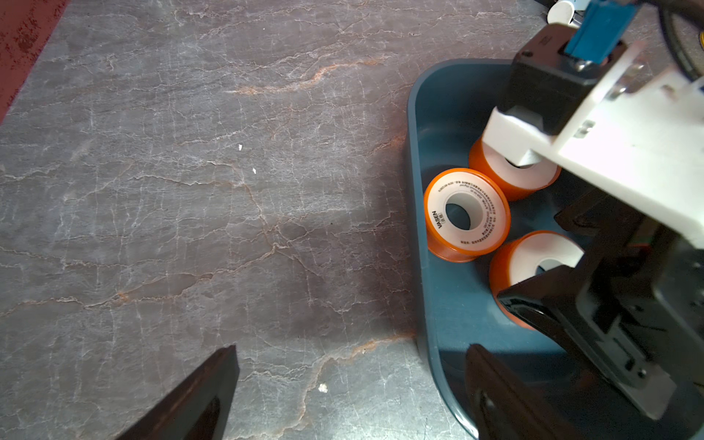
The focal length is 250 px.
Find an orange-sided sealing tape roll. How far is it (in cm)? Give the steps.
Position in the image: (463, 187)
Edges: (463, 168), (472, 259)
Apparent size = √((472 − 463)² + (259 − 168)²) = 91 px
Physical size ≈ 7.2 cm
Depth = focal length × physical size / apparent size = 250 × 7.2 / 91 = 19.8 cm
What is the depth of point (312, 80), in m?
0.269
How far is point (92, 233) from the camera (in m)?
0.212
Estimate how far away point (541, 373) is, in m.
0.186
